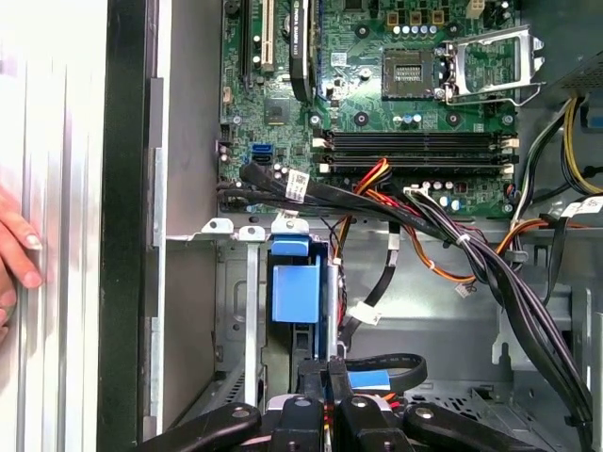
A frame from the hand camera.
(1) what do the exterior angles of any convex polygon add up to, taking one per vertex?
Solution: They always add up to 360 degrees.
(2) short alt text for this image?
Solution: Gripper over an open desktop computer case
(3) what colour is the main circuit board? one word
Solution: Green
(4) Checking: how far is the surface at [536, 421] from my camera right now (metres)? Use a full sentence.
Solution: The range from the camera to the surface at [536, 421] is 0.267 meters.
(5) For this image, determine the depth of the point at pixel [294, 293]. [metres] Tell me briefly.
Solution: The depth at the point at pixel [294, 293] is 0.172 meters.
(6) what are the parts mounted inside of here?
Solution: An open metal computer case
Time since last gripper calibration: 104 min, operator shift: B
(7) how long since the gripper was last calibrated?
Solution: 104 min
(8) please estimate depth for the surface at [77, 120]
[metres] Use a full sentence.
Solution: Seen from the camera, the surface at [77, 120] lies at a depth of 0.347 meters.
